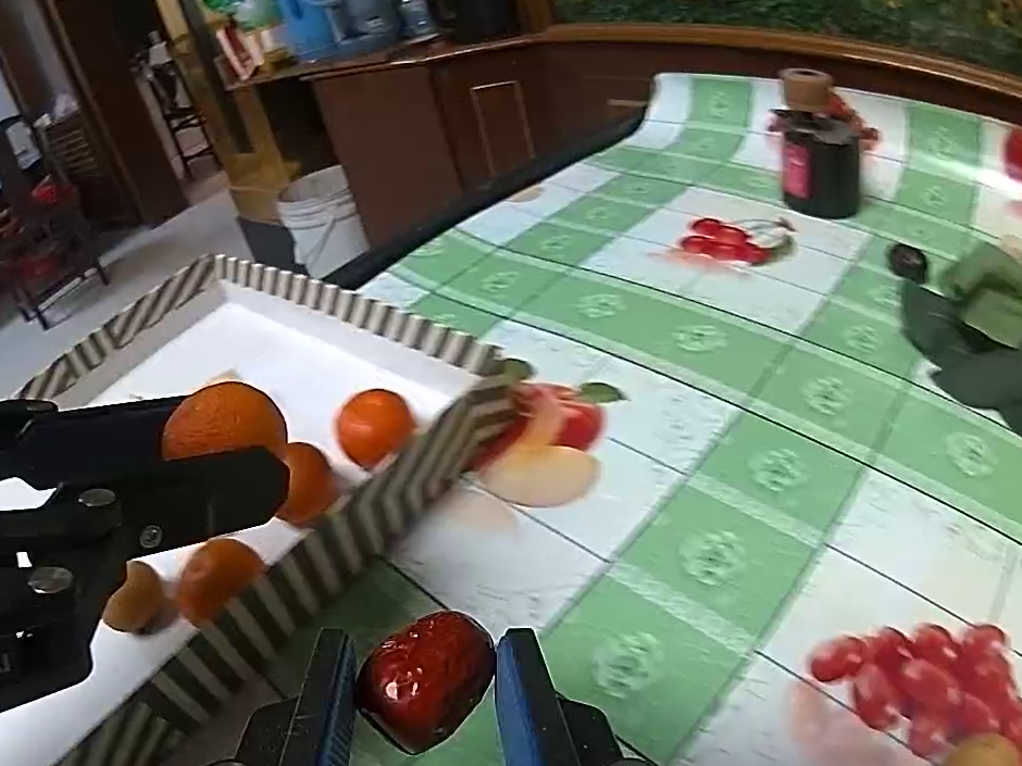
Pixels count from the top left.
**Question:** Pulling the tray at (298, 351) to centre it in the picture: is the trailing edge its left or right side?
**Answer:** Left.

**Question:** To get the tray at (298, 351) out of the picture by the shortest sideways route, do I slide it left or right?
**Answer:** Left.

